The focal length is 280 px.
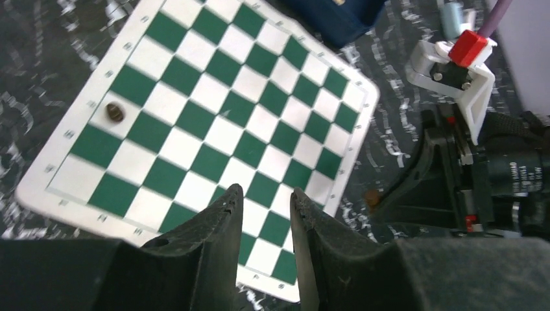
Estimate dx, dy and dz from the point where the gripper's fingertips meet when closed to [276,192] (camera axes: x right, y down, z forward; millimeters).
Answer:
(11, 26, 207)

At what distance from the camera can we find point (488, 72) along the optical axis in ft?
0.62

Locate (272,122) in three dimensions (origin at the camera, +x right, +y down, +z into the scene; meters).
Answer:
(0.004, -0.045, 0.360)

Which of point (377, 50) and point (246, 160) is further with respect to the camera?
point (377, 50)

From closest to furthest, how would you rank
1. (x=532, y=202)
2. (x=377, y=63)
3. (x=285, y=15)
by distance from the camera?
(x=532, y=202)
(x=285, y=15)
(x=377, y=63)

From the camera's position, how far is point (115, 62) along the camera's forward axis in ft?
0.96

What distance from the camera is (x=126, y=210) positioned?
28.9cm

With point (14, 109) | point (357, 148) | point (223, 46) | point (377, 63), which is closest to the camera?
point (14, 109)

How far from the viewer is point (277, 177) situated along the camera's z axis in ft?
1.18

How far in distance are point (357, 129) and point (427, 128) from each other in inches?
6.95

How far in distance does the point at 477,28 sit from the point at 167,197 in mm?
653

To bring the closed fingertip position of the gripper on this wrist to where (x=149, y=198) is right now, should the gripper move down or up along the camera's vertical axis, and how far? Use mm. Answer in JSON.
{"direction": "down", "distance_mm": 26}

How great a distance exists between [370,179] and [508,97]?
0.42 metres

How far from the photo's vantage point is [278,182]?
35.9 cm

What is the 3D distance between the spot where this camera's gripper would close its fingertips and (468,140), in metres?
0.16

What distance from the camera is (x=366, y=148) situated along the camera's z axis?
1.378 feet

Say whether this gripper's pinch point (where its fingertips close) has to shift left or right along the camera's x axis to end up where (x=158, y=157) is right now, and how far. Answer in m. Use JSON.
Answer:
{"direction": "left", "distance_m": 0.119}

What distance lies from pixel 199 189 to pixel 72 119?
14.4 centimetres

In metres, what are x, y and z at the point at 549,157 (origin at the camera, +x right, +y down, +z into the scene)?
(0.199, -0.001, 0.197)

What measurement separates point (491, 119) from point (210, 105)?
27.4cm

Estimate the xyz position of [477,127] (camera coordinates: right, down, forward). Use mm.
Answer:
(154, -23, 206)

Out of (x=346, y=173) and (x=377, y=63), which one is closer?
(x=346, y=173)

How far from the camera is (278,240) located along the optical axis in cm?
35.4

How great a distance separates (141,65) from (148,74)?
0.01 m

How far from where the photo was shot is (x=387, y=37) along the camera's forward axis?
0.45m

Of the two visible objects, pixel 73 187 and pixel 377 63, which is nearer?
pixel 73 187

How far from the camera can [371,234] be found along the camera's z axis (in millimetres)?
415
